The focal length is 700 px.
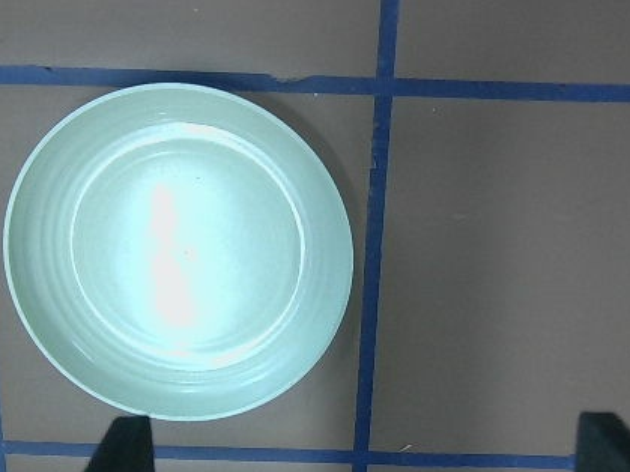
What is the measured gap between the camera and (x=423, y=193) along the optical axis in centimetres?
41.4

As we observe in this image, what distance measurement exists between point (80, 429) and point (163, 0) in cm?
27.1

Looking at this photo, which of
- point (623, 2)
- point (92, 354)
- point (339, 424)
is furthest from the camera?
point (339, 424)

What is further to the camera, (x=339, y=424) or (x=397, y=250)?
(x=339, y=424)

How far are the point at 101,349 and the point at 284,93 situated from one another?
0.614 feet

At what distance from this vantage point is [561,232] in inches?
16.53

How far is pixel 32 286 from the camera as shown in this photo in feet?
1.33

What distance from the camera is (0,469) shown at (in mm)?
460

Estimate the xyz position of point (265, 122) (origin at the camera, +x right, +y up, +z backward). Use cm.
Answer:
(-2.7, 6.1, -38.2)

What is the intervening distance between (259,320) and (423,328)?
102mm

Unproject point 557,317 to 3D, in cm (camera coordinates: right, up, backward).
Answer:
(14.9, -5.1, -43.3)

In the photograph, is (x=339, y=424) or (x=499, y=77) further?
(x=339, y=424)

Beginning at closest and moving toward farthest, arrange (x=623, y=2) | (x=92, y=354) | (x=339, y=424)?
(x=623, y=2) → (x=92, y=354) → (x=339, y=424)

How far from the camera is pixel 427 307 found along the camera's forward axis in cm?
43.2

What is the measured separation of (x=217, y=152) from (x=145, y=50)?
69 mm

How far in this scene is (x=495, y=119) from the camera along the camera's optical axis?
0.40 m

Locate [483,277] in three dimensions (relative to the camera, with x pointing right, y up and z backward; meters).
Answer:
(0.102, -0.025, -0.427)

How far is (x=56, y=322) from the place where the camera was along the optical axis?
1.350ft

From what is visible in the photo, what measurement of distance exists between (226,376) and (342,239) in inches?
4.42

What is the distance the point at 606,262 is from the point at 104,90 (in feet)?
1.02

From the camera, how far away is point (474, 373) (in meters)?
0.44

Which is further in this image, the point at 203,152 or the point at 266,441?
the point at 266,441

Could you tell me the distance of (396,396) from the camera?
17.60 inches
